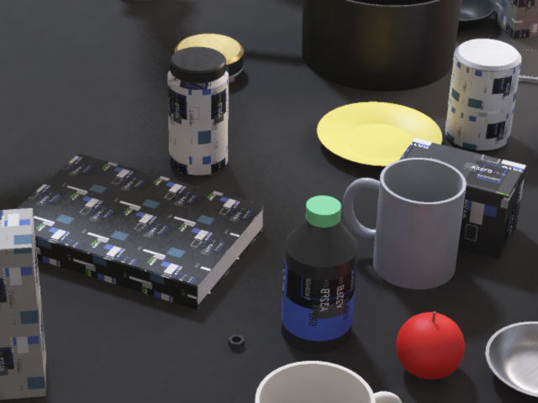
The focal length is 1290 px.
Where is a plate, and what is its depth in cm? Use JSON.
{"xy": [375, 132], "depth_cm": 148.4}
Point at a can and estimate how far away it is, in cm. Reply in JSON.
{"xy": [482, 95], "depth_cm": 141.6}
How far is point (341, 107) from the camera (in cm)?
150.7
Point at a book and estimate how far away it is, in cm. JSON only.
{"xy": [141, 229], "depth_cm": 126.7}
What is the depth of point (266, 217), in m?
1.340
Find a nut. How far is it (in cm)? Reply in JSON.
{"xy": [235, 344], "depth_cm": 116.0}
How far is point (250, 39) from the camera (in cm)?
168.5
